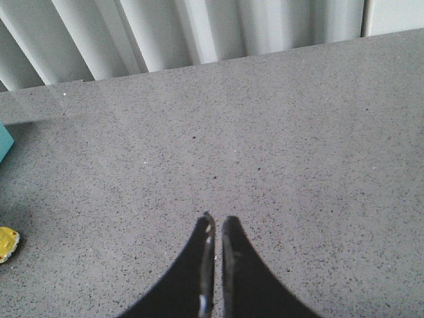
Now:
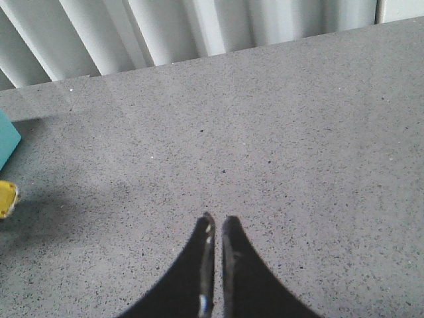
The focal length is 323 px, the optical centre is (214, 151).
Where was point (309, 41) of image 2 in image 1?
[298, 52]
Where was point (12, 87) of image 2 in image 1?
[5, 90]
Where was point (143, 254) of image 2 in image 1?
[136, 258]
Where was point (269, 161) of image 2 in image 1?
[259, 168]
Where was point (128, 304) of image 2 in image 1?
[121, 306]
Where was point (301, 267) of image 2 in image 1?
[288, 270]
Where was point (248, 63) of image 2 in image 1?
[240, 72]
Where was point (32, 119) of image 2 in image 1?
[25, 123]
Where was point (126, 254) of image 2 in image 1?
[119, 258]
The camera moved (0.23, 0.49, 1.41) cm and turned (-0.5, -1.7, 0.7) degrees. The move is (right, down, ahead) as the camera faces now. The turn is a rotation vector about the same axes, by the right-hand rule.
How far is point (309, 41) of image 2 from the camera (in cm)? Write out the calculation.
In image 1: (298, 52)
Lens distortion: small
Without the rotation = (298, 52) rotated by (0.5, 1.7, -0.7) degrees = (307, 47)
Disparity in y = 47 − 41 = 6 px, too small to triangulate
Depth by eye ≈ 58.1 cm
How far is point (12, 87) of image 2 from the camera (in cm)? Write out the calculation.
In image 1: (5, 90)
Lens distortion: small
Without the rotation = (5, 90) rotated by (0.5, 1.7, -0.7) degrees = (17, 91)
Disparity in x = 17 − 12 = 5 px, too small to triangulate
Depth by eye ≈ 75.8 cm
